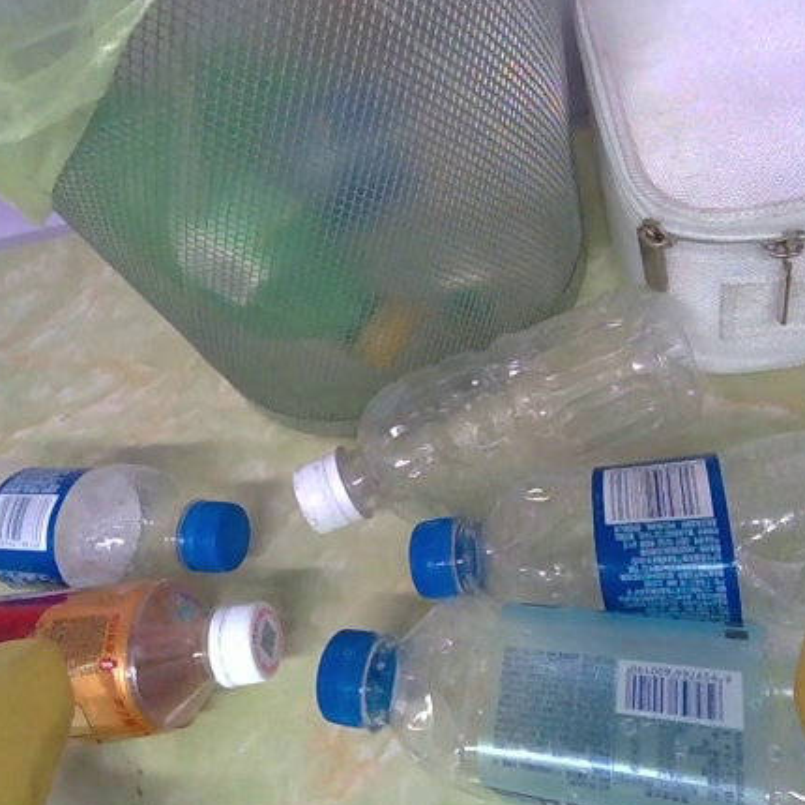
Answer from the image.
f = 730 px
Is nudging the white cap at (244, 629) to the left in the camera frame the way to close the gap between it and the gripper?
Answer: no
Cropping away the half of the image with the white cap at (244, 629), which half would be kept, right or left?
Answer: right
